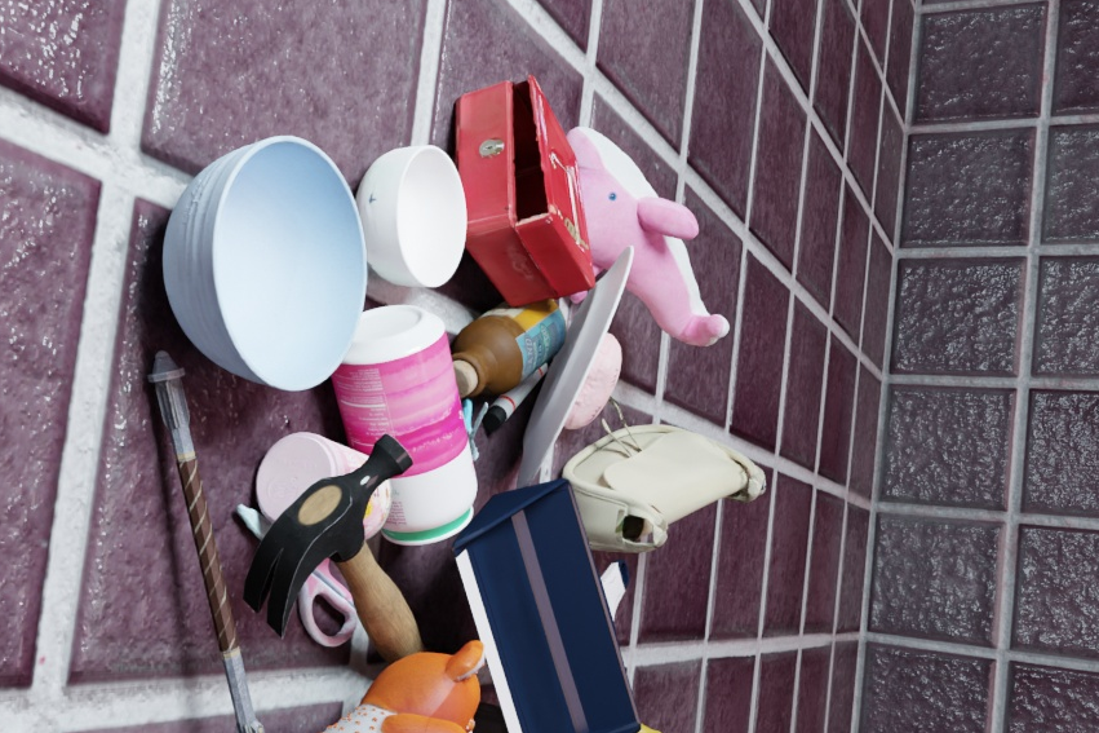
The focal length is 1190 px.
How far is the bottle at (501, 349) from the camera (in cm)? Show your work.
Edge pixels: (451, 342), (563, 341)
Real size ≈ 9.7 cm
Size in the image = sqrt((563 - 451)^2 + (342 - 341)^2) = 112 px
Depth = focal length * real size / size in the image = 1190 * 9.7 / 112 = 103.1 cm
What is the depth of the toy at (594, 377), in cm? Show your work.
Edge pixels: (613, 334), (571, 430)
Real size ≈ 10.7 cm
Size in the image = sqrt((613 - 571)^2 + (430 - 334)^2) = 105 px
Depth = focal length * real size / size in the image = 1190 * 10.7 / 105 = 121.3 cm
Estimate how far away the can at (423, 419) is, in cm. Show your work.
Edge pixels: (380, 306), (429, 543)
Real size ≈ 18.0 cm
Size in the image = sqrt((429 - 380)^2 + (543 - 306)^2) = 242 px
Depth = focal length * real size / size in the image = 1190 * 18.0 / 242 = 88.5 cm
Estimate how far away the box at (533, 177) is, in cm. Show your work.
Edge pixels: (499, 82), (536, 303)
Real size ≈ 18.9 cm
Size in the image = sqrt((536 - 499)^2 + (303 - 82)^2) = 224 px
Depth = focal length * real size / size in the image = 1190 * 18.9 / 224 = 100.4 cm
